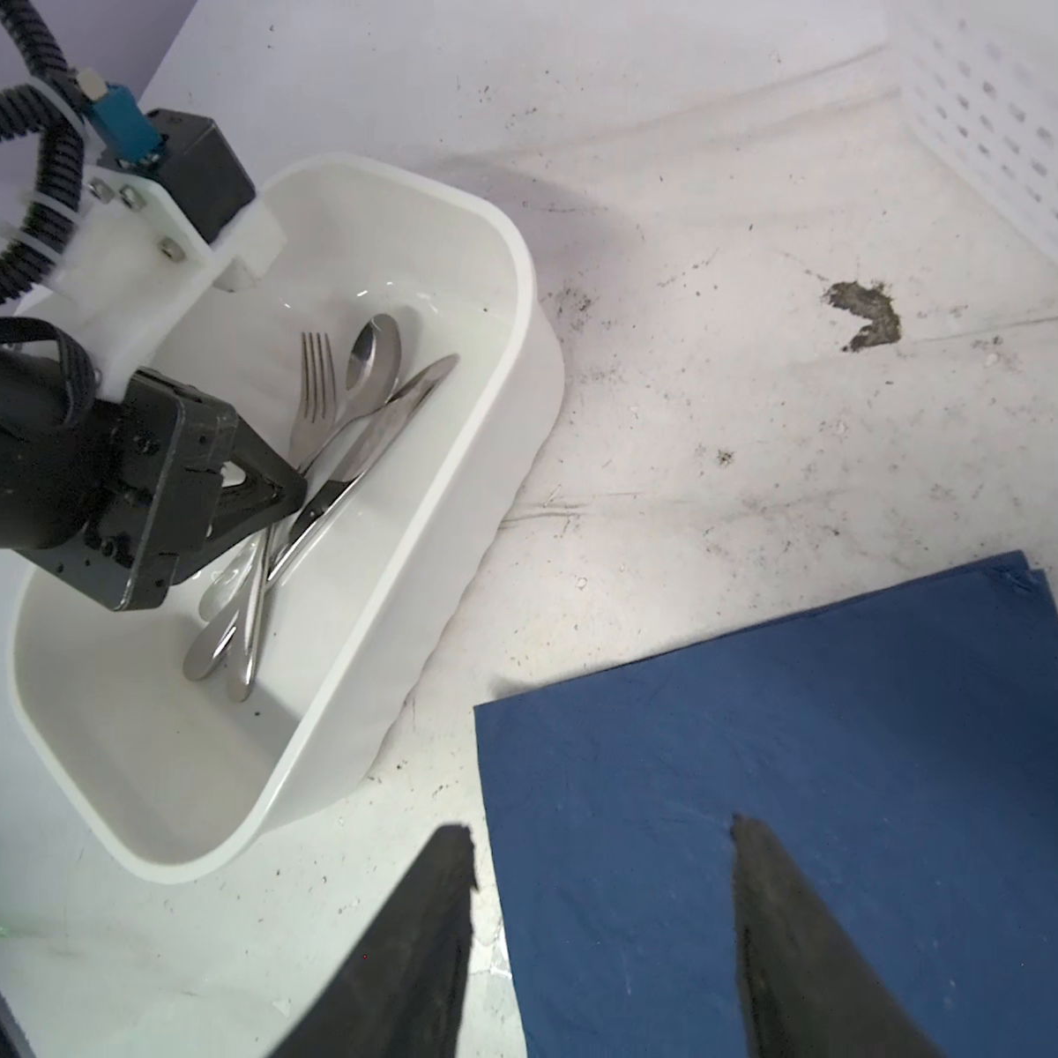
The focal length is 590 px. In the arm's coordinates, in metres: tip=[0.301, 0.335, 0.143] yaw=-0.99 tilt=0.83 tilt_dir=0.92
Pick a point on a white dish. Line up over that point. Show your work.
White dish: at (489, 512)
Going straight down, the gripper lands at: (706, 773)
Gap right in the image ~ -0.074 m
Gap up in the image ~ 0.088 m
Image right, in the arm's axes = (cos(yaw), sin(yaw)) = (cos(-0.99), sin(-0.99)) = (0.549, -0.836)
Image up, in the arm's axes = (-sin(yaw), cos(yaw)) = (0.836, 0.549)
Move = gap right * image right + gap up * image up = -0.074 * (0.549, -0.836) + 0.088 * (0.836, 0.549) = (0.033, 0.110) m
Goal = tip + move = (0.301, 0.335) + (0.033, 0.110) = (0.334, 0.445) m
Length of the move = sqrt(0.033**2 + 0.110**2) = 0.115 m
Lined up before the move (within 0.02 m)? 0.115 >= 0.02, so no
